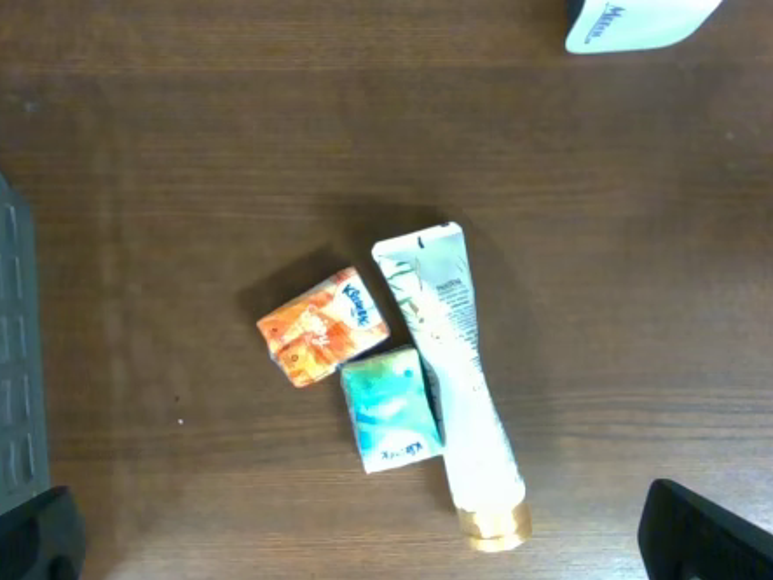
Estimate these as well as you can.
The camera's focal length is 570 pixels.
Please check if the orange pack's width goes beyond 0.03 meters. Format: JSON Answer: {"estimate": true}
From end to end, how long is the orange pack (metres)? Format: JSON Answer: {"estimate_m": 0.076}
